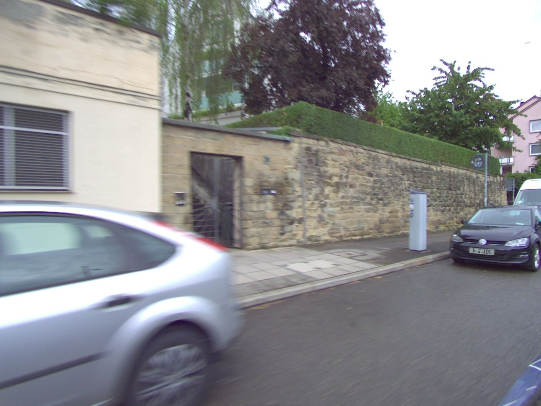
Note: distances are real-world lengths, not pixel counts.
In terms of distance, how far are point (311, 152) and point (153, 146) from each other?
196 inches

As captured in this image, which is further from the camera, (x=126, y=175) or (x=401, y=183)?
(x=401, y=183)

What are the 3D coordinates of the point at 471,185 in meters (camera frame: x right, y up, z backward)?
(10.93, 0.92, -18.19)

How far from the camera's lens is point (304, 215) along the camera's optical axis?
32.1ft

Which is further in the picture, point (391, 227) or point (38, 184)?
point (391, 227)

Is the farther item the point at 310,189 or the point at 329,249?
the point at 310,189

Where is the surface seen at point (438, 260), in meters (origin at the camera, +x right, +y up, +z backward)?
(4.37, -1.44, -8.72)

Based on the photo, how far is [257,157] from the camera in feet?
28.9

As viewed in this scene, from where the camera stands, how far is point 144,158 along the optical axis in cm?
676

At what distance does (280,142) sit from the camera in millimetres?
9364

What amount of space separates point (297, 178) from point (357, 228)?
3105 millimetres

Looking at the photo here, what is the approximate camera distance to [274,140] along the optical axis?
30.3ft

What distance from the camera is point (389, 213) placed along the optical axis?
12.6 metres

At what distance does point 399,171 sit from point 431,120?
35.6 ft

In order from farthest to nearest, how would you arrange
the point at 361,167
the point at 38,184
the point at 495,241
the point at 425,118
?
the point at 425,118 > the point at 361,167 > the point at 495,241 > the point at 38,184

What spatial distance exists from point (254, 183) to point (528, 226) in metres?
6.52

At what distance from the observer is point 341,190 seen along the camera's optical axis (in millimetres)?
10918

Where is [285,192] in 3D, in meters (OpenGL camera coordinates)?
(0.41, 0.28, -9.38)

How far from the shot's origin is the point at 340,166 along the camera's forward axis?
36.2 ft

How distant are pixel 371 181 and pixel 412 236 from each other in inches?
122

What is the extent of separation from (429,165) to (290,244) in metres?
9.23

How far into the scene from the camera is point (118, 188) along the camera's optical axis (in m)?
6.47

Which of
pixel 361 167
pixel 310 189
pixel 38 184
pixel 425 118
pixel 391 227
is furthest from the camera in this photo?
pixel 425 118
